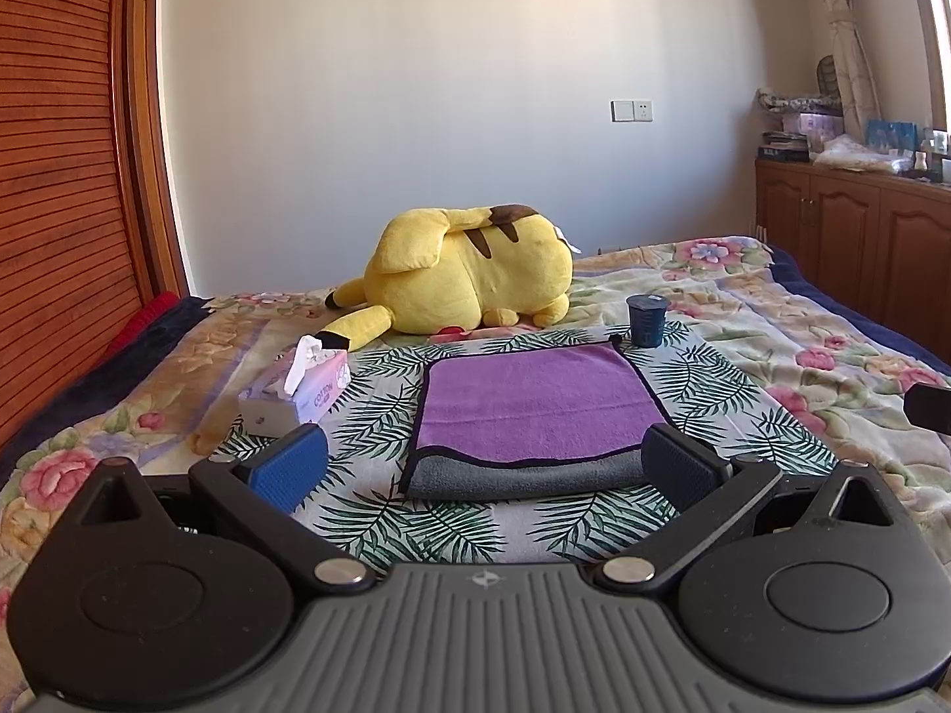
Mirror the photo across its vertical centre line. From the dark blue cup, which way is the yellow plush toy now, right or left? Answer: right
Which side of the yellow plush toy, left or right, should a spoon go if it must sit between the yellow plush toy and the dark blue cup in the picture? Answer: right
